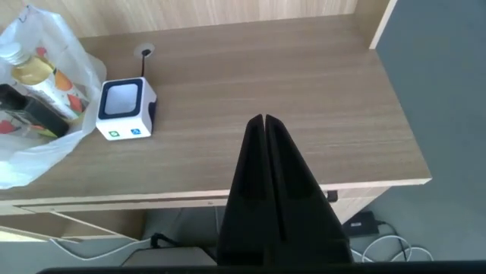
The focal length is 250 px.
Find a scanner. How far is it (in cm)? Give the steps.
Position in the image: (124, 109)
Edge pixels: (126, 79), (126, 138)
Size in pixels = 138 − 79 = 59 px
True size ≈ 12.2 cm
Distance = focal length × true size / size in pixels = 250 × 12.2 / 59 = 51.7 cm
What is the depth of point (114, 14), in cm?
65.4
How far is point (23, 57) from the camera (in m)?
0.426
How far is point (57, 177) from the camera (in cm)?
48.6
